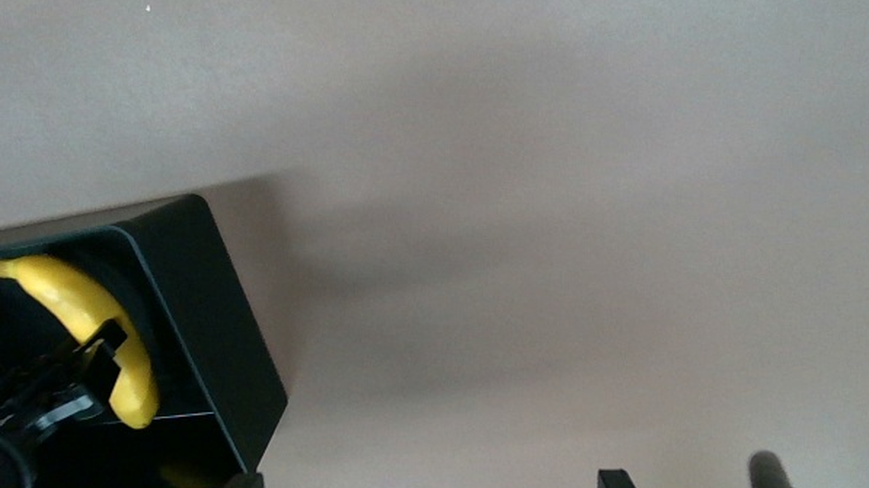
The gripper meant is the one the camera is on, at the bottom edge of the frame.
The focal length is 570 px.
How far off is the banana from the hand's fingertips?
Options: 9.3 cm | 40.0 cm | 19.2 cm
40.0 cm
